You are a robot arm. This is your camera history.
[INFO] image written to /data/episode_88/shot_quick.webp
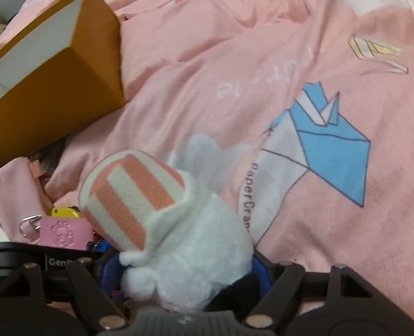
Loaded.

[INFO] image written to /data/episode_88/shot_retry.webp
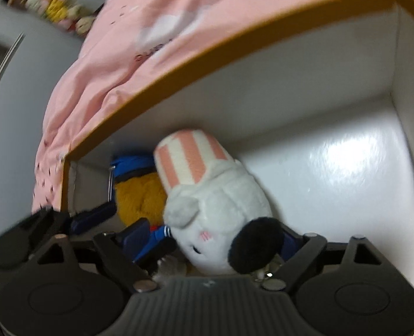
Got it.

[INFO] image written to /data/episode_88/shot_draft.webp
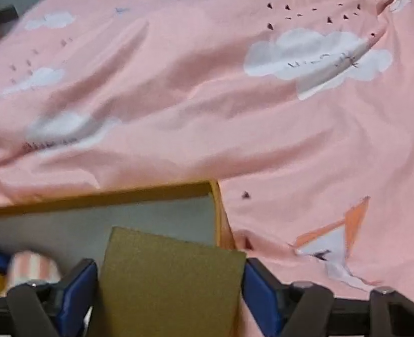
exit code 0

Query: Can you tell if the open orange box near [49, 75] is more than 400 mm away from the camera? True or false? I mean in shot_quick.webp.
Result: False
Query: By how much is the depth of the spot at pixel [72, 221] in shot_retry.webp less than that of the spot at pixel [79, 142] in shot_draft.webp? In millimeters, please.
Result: 303
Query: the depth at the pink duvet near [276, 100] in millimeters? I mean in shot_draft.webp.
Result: 495
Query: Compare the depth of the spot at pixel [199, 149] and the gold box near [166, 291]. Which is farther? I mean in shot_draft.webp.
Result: spot at pixel [199, 149]
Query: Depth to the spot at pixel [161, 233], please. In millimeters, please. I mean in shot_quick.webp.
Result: 103
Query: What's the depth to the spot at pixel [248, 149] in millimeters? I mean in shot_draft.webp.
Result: 430
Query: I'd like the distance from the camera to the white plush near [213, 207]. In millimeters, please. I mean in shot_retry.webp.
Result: 142
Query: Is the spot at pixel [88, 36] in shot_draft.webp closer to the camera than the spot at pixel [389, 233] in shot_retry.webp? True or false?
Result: False
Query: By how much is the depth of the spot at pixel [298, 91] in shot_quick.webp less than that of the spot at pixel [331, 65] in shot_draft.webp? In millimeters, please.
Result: 353
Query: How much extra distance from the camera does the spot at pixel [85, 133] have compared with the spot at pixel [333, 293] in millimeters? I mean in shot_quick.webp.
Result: 249
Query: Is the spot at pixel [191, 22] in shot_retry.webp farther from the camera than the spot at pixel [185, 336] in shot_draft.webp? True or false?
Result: True
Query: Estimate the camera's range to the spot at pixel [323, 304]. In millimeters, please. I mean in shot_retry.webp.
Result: 45
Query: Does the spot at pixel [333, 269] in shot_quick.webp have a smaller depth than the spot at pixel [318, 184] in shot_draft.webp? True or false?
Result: True
